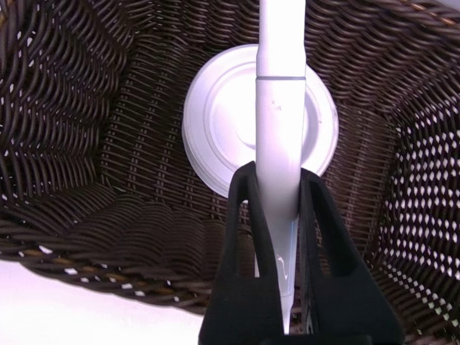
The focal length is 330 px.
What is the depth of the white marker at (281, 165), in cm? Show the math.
Physical size ≈ 1.5 cm
Endpoints: (256, 165), (301, 166)
Size in the image = sqrt((301 - 256)^2 + (166 - 165)^2) = 45 px
Depth = focal length * physical size / size in the image = 330 * 1.5 / 45 = 11.0 cm
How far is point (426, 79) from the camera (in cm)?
23.8
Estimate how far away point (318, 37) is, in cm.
22.6
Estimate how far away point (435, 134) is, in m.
0.255
